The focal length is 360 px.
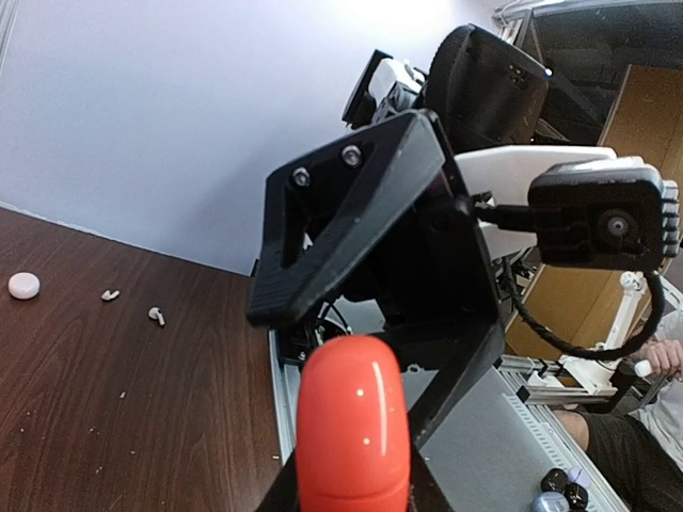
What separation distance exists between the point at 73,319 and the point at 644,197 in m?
0.554

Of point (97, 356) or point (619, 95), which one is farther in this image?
point (619, 95)

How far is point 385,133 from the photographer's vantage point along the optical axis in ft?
0.346

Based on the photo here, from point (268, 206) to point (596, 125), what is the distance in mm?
5278

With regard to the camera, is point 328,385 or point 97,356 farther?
point 97,356

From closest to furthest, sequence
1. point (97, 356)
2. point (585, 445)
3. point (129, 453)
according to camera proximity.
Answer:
point (129, 453)
point (97, 356)
point (585, 445)

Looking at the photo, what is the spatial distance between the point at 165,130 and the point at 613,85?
4.293 m

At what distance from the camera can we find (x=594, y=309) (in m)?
2.198

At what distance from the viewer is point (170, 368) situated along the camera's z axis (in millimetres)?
396

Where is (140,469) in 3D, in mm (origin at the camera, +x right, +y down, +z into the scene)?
(-198, 190, 261)

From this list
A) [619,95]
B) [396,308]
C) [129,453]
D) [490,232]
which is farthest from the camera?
[619,95]

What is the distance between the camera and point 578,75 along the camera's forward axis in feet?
10.503

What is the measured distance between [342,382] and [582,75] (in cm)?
466.3

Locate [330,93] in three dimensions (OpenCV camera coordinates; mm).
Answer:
(-40, -335, 638)

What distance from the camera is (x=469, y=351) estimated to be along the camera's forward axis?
5.20 inches

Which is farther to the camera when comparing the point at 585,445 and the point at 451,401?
the point at 585,445

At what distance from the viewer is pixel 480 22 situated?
0.625 meters

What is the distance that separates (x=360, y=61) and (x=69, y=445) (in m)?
0.742

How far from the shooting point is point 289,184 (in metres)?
0.123

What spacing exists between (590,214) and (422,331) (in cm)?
8.9

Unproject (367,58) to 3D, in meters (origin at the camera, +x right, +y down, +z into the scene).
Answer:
(0.033, -0.410, 0.623)

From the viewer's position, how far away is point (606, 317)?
7.456 ft

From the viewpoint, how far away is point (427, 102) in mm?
174
